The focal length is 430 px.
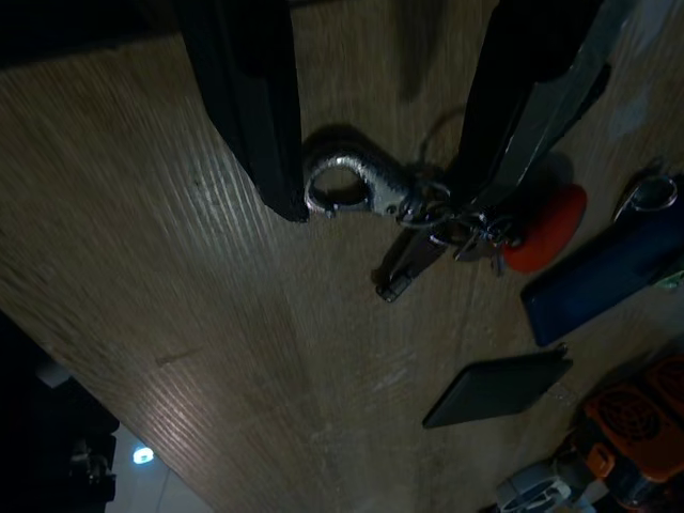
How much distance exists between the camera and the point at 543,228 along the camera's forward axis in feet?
0.54

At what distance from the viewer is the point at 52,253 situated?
0.12 m

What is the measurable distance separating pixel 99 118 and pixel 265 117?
52mm

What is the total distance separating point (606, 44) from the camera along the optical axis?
0.06m

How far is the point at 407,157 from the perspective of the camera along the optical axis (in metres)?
0.14

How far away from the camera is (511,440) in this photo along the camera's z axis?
16.14 inches

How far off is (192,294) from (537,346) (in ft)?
0.76

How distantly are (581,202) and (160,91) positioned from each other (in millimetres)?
154

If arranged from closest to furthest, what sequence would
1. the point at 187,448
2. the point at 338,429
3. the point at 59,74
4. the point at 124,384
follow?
the point at 59,74
the point at 124,384
the point at 187,448
the point at 338,429

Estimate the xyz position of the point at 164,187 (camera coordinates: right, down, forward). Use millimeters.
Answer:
(-49, -21, 117)

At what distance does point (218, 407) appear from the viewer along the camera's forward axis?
191 millimetres

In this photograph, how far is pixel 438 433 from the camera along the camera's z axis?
0.32 meters

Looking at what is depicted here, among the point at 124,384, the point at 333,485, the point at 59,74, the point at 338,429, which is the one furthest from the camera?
the point at 333,485

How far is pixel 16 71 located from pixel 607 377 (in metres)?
0.46

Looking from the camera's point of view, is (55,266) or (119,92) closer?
(119,92)

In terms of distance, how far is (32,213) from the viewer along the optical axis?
108 millimetres

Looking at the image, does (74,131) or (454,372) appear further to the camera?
(454,372)

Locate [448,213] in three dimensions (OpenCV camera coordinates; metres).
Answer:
(0.038, -0.019, 0.155)

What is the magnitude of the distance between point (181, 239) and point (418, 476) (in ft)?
1.10

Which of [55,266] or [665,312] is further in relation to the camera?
[665,312]

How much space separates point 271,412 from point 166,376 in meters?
0.07

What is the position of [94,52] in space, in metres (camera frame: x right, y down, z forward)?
(-0.054, -0.046, 0.091)

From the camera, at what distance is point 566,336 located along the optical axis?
0.29 m
